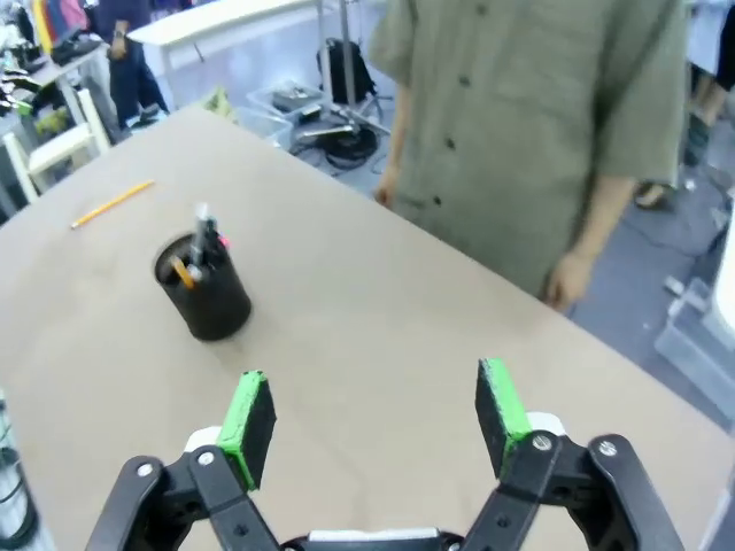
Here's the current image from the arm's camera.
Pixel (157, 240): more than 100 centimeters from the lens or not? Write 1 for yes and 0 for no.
0

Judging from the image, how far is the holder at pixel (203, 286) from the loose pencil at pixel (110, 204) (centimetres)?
41.4 centimeters

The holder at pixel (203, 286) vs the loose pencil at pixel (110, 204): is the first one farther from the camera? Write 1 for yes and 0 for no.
0

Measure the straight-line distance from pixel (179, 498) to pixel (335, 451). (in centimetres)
About 29.5 centimeters apart.

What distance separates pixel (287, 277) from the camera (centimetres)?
It's 50.1 centimeters away.

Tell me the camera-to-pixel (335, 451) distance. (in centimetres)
Somewhere near 36.3 centimeters.

